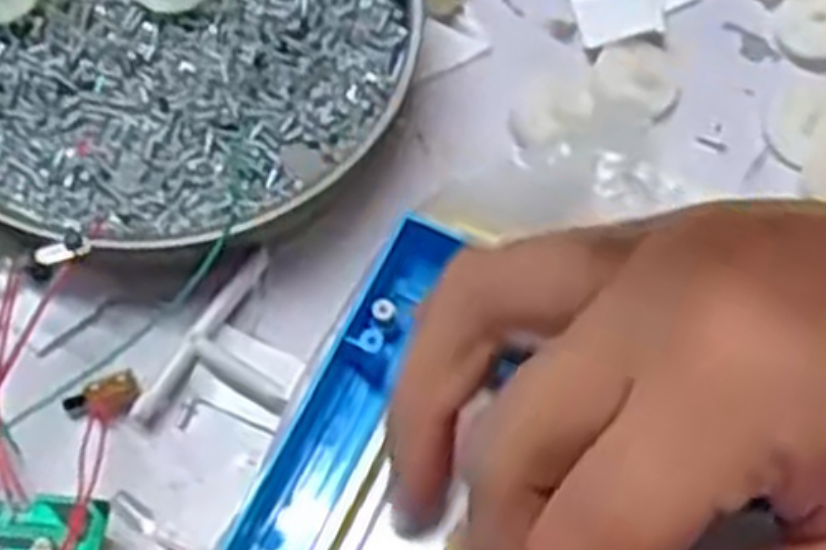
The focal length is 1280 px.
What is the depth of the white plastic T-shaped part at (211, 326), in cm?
31.6
